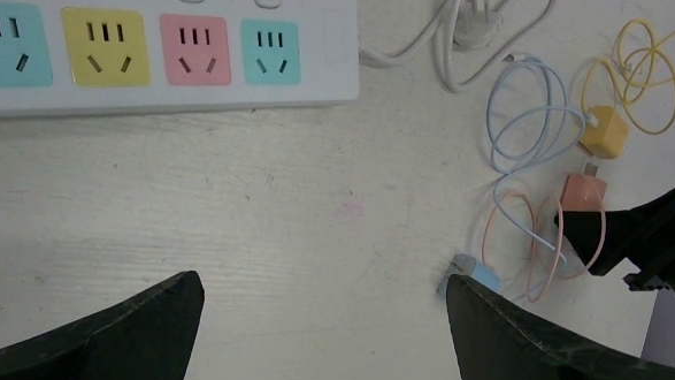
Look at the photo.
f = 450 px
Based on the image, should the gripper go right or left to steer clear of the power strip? right
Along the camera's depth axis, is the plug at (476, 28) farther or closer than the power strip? farther
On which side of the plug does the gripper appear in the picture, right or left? left
